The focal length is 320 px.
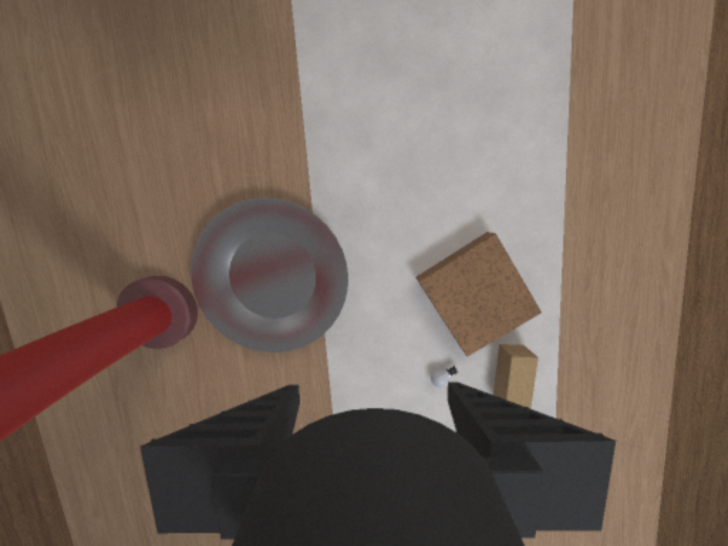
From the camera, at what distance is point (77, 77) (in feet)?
1.170

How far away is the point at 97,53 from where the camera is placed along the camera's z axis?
1.155ft

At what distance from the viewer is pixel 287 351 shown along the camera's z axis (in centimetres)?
41.6

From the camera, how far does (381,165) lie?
0.370m

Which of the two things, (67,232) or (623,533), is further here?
(623,533)

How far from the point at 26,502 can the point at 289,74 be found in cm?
182.5

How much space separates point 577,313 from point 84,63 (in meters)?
0.650

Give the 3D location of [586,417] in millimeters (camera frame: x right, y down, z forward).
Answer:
(301, 195, 430)

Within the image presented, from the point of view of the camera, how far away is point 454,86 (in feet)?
1.162

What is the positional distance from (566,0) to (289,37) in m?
0.299

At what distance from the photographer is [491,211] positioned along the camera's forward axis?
37.9 cm

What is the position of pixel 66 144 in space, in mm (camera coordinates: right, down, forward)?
(-347, -150, 370)

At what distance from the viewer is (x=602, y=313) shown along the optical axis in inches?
15.86

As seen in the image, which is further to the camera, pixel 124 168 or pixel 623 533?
pixel 623 533

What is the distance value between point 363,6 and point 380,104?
0.099 meters

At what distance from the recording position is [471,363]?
1.362ft

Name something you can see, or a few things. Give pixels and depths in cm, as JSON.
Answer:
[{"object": "box", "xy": [479, 293], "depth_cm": 36.9}, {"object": "plate", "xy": [269, 275], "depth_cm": 39.1}, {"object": "bulb", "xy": [442, 376], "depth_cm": 39.9}]

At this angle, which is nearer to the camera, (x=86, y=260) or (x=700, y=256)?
(x=86, y=260)
